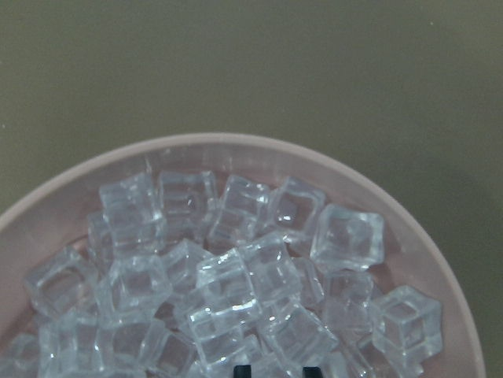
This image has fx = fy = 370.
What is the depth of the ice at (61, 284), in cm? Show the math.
Actual size ≈ 2.9 cm
Opposite edges: (32, 304), (93, 264)
Apparent size = √((93 − 32)² + (304 − 264)²) = 73 px
Depth = focal length × actual size ÷ apparent size = 370 × 2.9 ÷ 73 = 14.7 cm
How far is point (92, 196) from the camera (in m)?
0.153
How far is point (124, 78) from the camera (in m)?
0.216
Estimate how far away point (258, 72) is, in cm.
23.0
